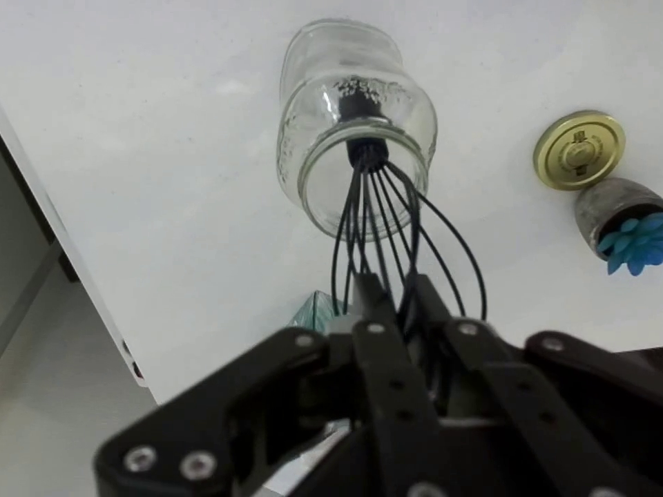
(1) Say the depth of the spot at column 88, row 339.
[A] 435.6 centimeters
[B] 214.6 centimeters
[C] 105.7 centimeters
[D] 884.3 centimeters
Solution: C
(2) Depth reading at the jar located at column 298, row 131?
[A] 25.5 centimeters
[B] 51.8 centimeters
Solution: A
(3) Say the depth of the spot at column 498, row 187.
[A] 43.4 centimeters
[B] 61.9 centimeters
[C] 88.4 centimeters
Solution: A
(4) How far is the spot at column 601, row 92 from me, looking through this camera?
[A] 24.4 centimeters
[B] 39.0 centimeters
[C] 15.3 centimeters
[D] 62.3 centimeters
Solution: B
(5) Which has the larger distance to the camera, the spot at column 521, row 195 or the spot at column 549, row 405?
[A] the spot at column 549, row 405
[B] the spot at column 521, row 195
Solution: B
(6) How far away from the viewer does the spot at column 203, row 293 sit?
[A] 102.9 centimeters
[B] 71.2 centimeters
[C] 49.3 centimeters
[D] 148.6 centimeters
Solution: C
